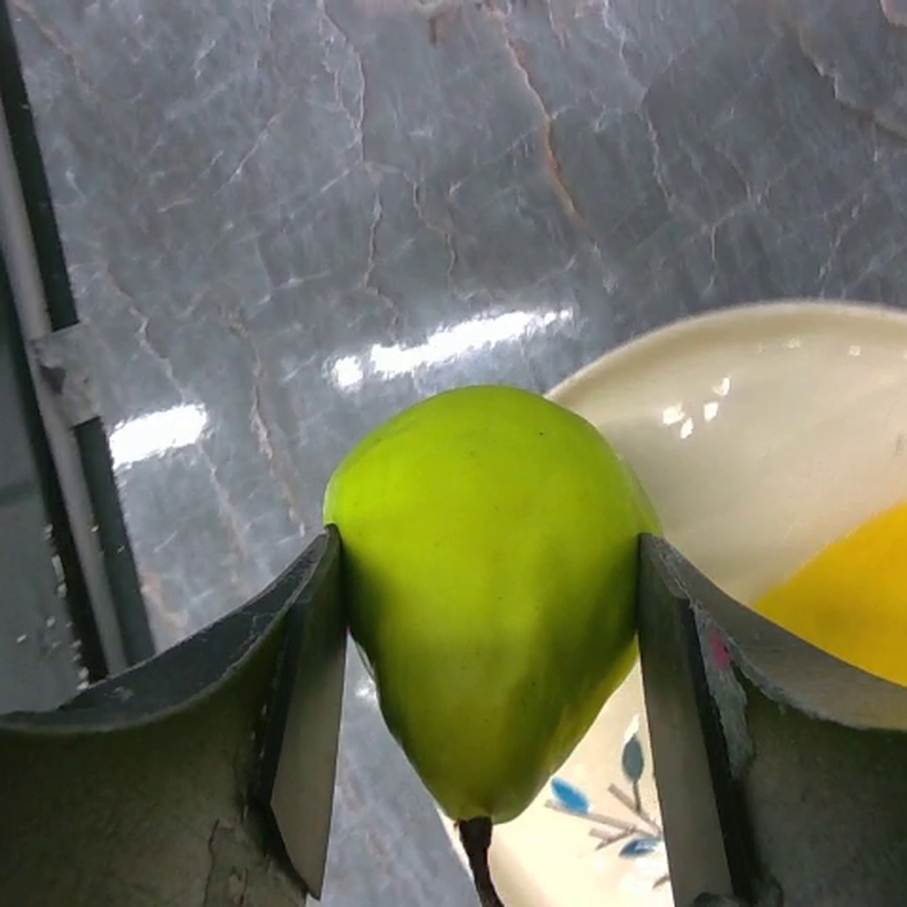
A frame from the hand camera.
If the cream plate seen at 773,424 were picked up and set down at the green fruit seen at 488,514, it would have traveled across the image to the left.
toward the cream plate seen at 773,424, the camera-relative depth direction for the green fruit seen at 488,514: farther
